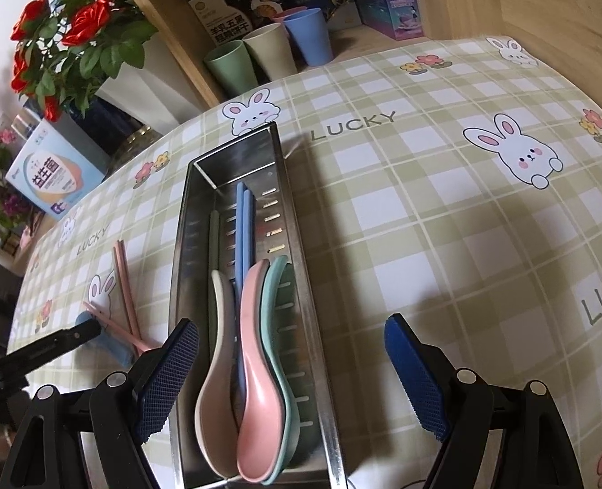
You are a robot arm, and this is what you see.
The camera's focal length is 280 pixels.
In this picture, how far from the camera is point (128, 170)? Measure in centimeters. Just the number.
42.1
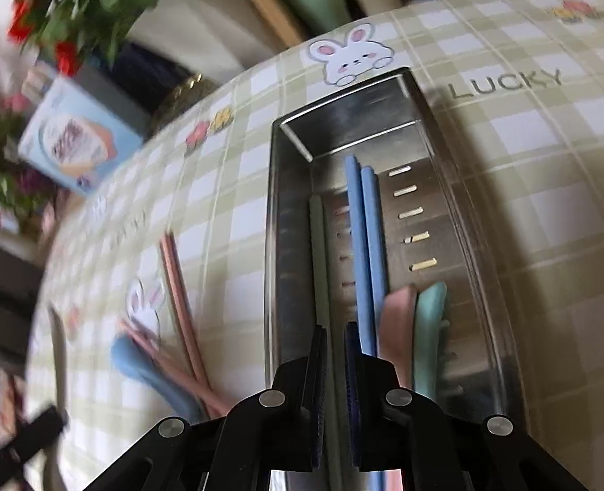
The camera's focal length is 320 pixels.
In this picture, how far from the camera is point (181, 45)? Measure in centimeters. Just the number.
32.4
